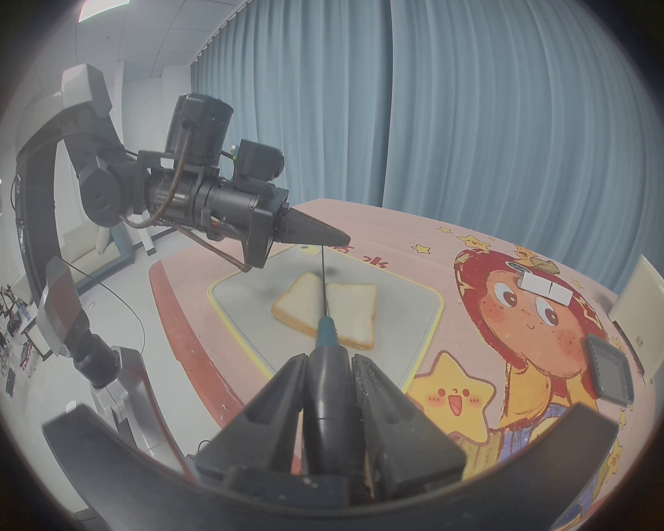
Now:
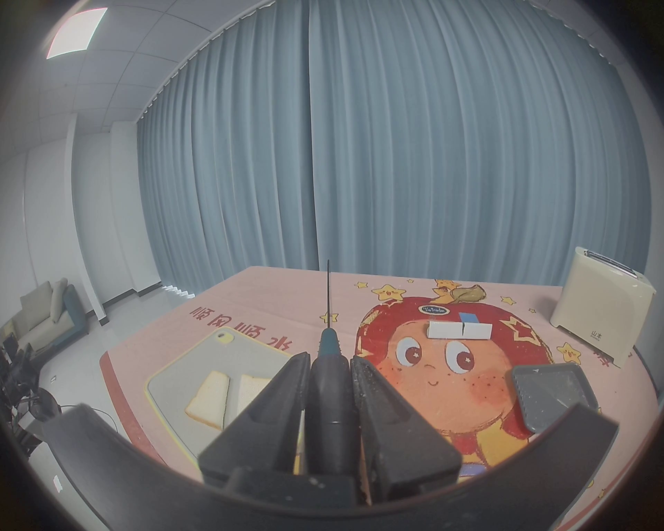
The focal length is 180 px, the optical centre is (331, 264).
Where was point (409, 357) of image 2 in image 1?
[507, 299]
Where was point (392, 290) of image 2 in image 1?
[477, 241]
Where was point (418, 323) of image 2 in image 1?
[508, 274]
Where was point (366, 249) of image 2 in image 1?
[434, 205]
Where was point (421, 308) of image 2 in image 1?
[508, 263]
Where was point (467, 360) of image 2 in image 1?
[553, 317]
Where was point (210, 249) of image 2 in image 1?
hidden
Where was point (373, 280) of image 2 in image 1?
[456, 228]
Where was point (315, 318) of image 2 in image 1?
[407, 247]
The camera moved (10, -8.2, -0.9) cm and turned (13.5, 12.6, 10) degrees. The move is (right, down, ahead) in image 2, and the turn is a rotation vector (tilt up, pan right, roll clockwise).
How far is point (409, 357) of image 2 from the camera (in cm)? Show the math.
In image 1: (507, 299)
Lens distortion: too large to triangulate
Depth by eye ≈ 24.2 cm
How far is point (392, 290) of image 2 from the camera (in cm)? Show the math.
In image 1: (477, 241)
Lens distortion: too large to triangulate
Depth by eye ≈ 44.1 cm
